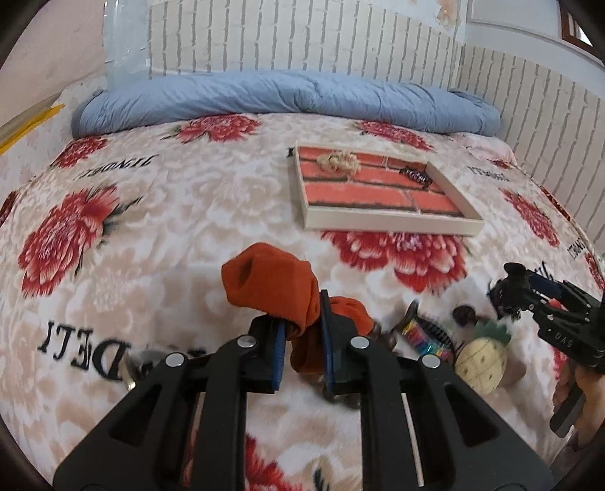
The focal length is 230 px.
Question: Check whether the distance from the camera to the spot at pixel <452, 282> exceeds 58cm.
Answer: No

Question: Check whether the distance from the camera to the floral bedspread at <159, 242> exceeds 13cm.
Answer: Yes

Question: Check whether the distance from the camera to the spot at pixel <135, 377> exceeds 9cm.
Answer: Yes

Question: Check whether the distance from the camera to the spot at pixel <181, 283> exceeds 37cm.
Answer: No

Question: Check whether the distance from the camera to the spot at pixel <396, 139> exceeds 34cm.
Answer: Yes

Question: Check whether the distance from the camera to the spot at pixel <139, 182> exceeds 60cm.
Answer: No

